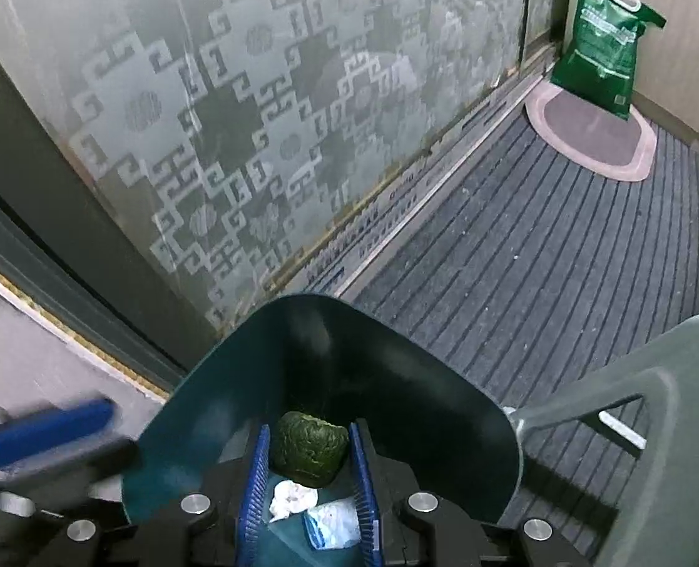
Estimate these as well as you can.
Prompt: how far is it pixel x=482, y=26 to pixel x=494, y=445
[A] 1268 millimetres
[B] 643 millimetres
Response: B

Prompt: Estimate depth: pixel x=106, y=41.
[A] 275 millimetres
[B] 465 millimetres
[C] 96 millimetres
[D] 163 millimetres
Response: D

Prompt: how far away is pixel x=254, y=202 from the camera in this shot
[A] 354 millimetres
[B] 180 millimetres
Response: A

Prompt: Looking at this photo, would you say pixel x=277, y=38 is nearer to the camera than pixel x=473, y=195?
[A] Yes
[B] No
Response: A

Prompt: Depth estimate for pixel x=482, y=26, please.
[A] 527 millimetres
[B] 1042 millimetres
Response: A

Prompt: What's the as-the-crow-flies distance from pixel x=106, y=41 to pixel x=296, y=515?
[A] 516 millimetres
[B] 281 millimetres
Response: A

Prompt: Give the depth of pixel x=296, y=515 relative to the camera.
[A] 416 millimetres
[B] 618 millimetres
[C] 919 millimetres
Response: A

